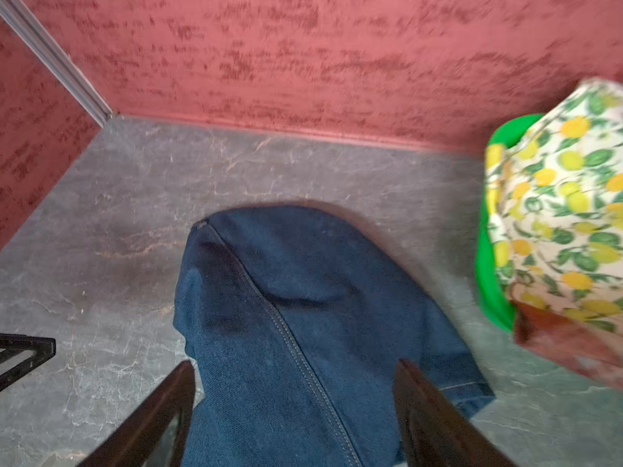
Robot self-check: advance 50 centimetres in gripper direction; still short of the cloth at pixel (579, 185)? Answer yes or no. No
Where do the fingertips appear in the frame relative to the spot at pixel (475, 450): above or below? Above
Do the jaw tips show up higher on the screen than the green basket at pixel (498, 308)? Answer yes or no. No
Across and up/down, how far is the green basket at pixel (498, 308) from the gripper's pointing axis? Right by 19 centimetres and down by 8 centimetres
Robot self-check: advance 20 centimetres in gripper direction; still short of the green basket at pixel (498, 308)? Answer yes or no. No
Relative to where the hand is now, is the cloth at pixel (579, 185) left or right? Right
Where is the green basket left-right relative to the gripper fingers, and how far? Right by 19 centimetres
